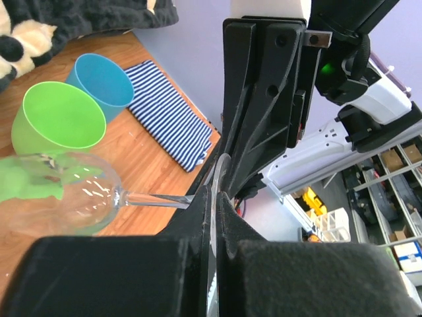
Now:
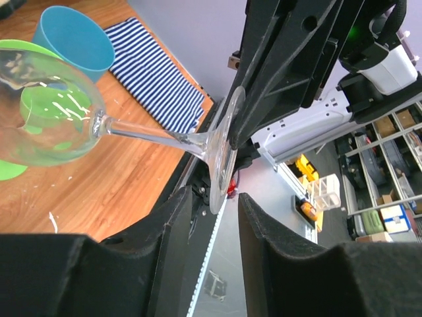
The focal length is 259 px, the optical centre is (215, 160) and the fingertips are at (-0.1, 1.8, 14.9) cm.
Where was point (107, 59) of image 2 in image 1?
[126, 96]
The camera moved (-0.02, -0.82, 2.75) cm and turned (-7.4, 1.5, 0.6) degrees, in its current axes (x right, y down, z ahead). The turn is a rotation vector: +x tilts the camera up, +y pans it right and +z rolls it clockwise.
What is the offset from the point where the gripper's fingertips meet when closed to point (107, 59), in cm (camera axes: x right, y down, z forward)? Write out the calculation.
Match in image 1: (126, 96)
Lens distortion: small
With the camera's turn undone = (126, 96) rotated by (7.4, -1.5, -0.6) degrees = (114, 59)
Parallax in x = 114 - 107 = 7 px, too small to triangulate
Estimated depth ~ 32.5 cm
Right of the camera ~ -13.7 cm
Down from the camera ~ -12.9 cm
Offset = (right, down, depth) - fingertips = (-13.7, -12.9, 32.5) - (-0.1, 1.8, 14.9) = (-13.6, -14.7, 17.6) cm
Between the fingers? no
